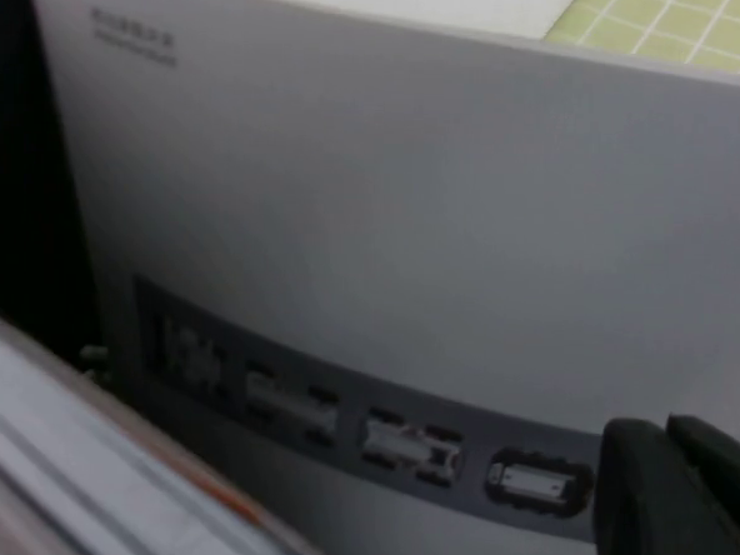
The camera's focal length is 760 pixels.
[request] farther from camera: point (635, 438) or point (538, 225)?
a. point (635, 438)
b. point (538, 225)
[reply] b
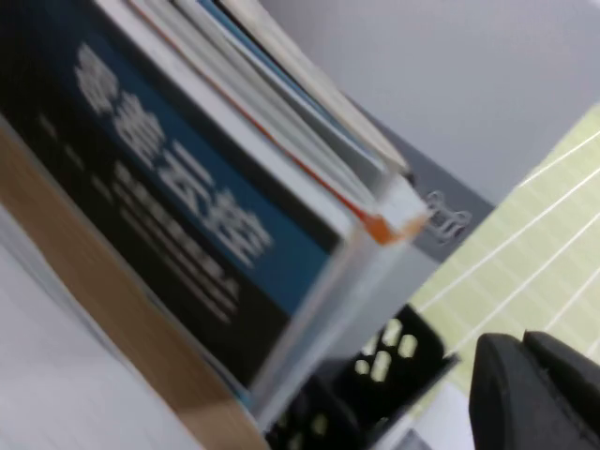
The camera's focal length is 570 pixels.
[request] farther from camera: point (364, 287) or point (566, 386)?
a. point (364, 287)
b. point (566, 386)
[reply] a
